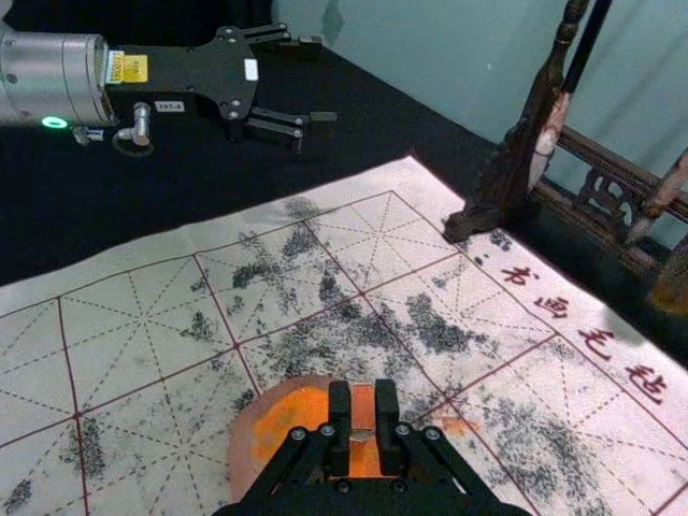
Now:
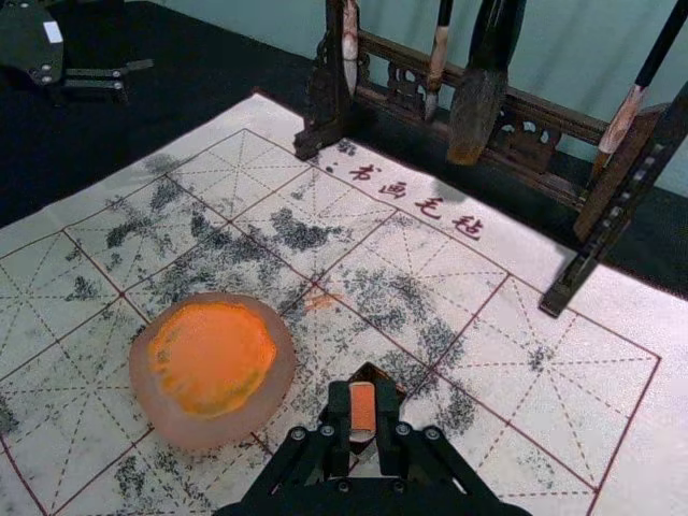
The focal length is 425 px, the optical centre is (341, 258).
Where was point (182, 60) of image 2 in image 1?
[339, 105]
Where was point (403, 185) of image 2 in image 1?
[564, 303]
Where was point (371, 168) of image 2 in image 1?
[527, 272]
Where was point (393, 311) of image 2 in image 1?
[542, 469]
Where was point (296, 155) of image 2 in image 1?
[443, 234]
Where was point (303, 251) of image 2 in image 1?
[439, 353]
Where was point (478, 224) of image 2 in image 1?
[660, 381]
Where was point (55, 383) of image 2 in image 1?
[149, 429]
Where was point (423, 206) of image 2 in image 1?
[588, 338]
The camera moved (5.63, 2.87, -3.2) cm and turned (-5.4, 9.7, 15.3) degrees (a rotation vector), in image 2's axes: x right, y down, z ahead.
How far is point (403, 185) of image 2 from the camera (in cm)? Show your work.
Match in image 1: (564, 303)
Lens distortion: small
Corrected for the turn = (564, 303) rotated by (5.4, -9.7, -15.3) degrees = (478, 214)
Shift in x = 478 − 403 = 75 px
Pixels from centre = 478 − 341 = 137 px
Depth = (focal length × move right − pixels from centre × move ahead) ÷ shift = (425 × 5.63 − 137 × (-3.2)) ÷ 75 = (2392.75 − (-438.4)) ÷ 75 = 2831.15 ÷ 75 = 37.7 cm
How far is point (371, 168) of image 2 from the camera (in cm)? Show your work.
Match in image 1: (527, 272)
Lens distortion: small
Corrected for the turn = (527, 272) rotated by (5.4, -9.7, -15.3) degrees = (440, 195)
Shift in x = 440 − 371 = 69 px
Pixels from centre = 440 − 341 = 99 px
Depth = (focal length × move right − pixels from centre × move ahead) ÷ shift = (425 × 5.63 − 99 × (-3.2)) ÷ 69 = (2392.75 − (-316.8)) ÷ 69 = 2709.55 ÷ 69 = 39.3 cm
